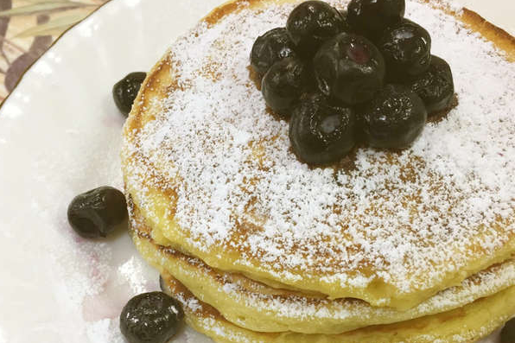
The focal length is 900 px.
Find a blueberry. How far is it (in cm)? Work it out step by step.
Pixel: (349, 68)
Endpoints: (320, 47), (379, 89)
Span in the image = sqrt((379 - 320)^2 + (89 - 47)^2) = 72 px
Actual span: about 1.6 cm
Depth = focal length * actual span / span in the image = 900 * 1.6 / 72 = 20.0 cm
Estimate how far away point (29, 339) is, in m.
0.208
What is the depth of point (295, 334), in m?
0.209
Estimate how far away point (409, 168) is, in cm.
20.2
